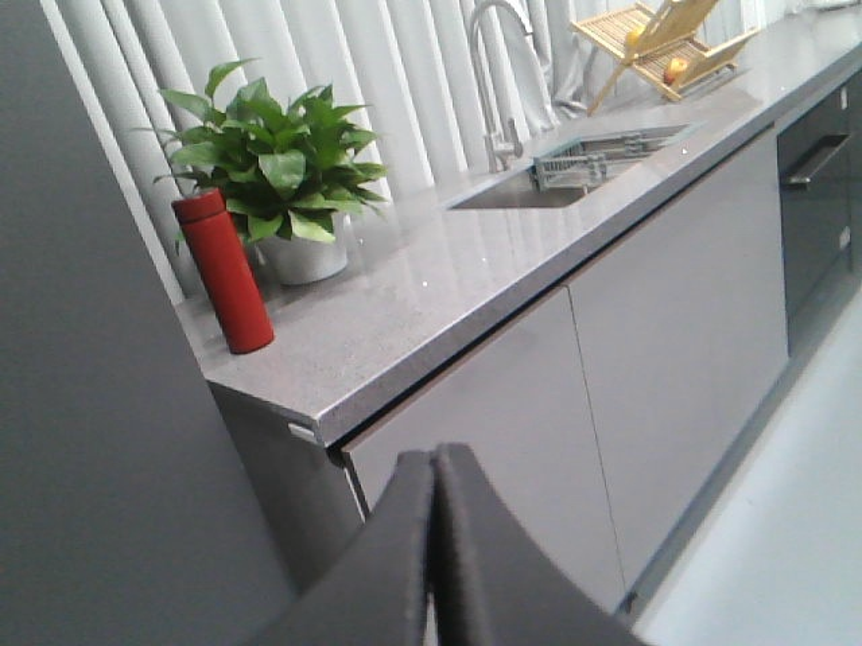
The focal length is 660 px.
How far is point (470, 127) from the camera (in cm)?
175.5
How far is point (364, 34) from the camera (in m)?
1.480
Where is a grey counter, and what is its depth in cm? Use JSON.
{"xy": [443, 290], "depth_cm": 99.4}
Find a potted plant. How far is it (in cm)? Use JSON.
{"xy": [284, 176], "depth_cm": 100.1}
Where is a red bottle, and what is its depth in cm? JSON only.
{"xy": [222, 269], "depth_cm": 89.6}
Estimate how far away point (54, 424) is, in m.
0.546
